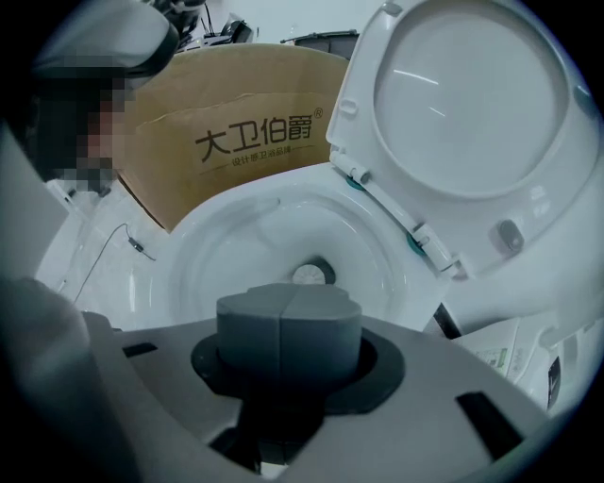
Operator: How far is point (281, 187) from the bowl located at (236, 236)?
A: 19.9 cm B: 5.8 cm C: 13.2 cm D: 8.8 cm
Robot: C: 13.2 cm
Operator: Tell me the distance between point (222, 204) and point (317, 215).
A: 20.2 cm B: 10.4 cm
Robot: A: 20.2 cm
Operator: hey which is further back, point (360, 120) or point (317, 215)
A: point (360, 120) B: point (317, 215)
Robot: B: point (317, 215)
